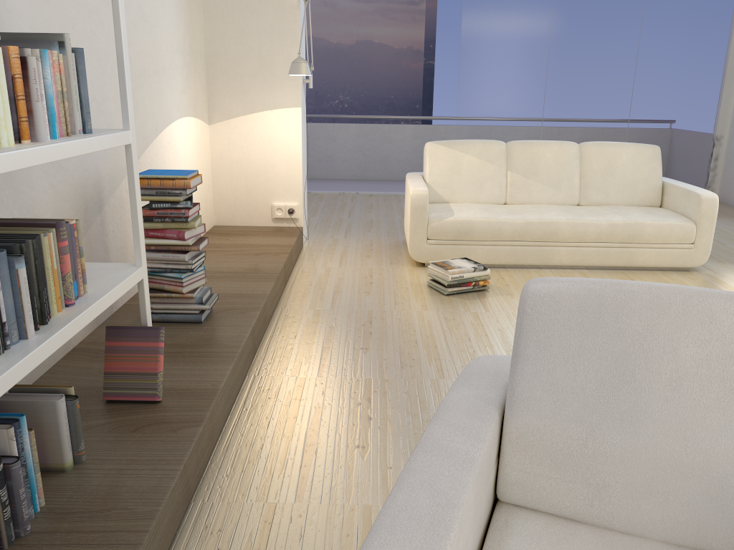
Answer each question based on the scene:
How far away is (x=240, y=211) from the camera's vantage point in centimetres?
505

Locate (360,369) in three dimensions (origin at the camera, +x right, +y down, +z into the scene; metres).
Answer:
(-0.03, 0.43, 2.91)

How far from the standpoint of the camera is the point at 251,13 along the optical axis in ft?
15.2

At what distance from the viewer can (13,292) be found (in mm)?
1536

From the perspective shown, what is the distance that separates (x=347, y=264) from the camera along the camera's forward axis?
4.63 meters

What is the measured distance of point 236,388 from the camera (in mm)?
2622

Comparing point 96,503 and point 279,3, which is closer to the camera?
point 96,503

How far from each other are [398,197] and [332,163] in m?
1.50

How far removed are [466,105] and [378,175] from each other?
5.78ft

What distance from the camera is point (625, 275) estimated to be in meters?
4.47

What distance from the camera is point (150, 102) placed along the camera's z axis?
3583 millimetres

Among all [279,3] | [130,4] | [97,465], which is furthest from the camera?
[279,3]

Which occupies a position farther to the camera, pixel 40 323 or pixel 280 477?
pixel 280 477

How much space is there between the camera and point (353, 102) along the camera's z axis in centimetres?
1296

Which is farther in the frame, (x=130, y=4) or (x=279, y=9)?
(x=279, y=9)

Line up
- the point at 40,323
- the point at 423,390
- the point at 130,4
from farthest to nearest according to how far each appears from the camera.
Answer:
the point at 130,4 → the point at 423,390 → the point at 40,323

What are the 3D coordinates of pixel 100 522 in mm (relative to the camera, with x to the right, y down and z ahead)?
(-681, 633, 1625)

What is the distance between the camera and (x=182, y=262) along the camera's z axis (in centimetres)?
291

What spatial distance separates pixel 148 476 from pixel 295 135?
3.48 meters

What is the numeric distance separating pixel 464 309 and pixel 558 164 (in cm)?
188

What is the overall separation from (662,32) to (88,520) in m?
7.54

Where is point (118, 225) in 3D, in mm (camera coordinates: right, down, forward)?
(-1232, -244, 3154)

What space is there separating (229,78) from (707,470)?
435 cm
